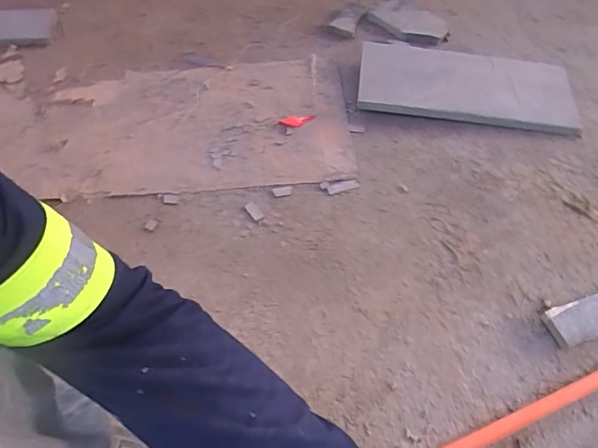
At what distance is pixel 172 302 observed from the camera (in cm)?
29.7

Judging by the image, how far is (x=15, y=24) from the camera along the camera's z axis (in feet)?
3.482

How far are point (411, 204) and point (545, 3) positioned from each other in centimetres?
72.9

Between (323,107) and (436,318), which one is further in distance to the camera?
(323,107)

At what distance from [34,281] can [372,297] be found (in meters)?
0.494

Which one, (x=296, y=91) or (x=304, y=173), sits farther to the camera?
(x=296, y=91)

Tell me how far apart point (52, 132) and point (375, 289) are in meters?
0.688

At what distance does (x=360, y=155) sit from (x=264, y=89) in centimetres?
26.4

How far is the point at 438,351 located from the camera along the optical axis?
59.9cm

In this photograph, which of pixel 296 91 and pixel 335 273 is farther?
pixel 296 91

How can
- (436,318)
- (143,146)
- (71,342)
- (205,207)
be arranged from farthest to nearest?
(143,146)
(205,207)
(436,318)
(71,342)

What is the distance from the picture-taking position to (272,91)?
0.906 m

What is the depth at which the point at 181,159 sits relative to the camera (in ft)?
2.682

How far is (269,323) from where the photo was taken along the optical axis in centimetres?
63.4

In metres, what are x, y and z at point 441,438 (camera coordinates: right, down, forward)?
(0.184, 0.278, 0.536)

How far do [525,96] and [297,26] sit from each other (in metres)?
0.541

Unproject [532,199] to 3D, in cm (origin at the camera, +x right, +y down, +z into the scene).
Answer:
(42.3, -4.5, 74.5)

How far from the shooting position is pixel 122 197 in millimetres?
762

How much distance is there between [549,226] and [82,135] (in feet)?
2.865

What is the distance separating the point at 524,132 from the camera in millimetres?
823

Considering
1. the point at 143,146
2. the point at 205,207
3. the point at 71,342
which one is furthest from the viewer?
the point at 143,146

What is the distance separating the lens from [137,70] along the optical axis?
96.9 cm

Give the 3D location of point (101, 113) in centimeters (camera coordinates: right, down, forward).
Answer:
(-39.4, -22.2, 88.8)
